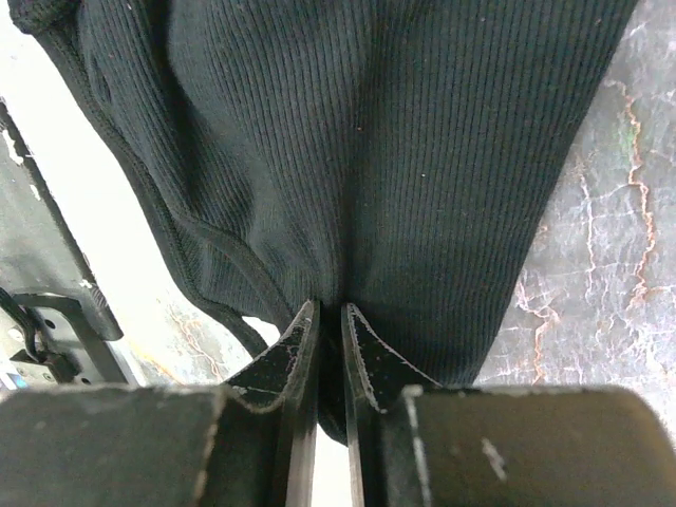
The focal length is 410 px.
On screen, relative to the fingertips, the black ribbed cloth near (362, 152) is higher.
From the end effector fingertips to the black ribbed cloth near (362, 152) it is 2.5 inches.
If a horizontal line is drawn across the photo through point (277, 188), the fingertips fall below it.
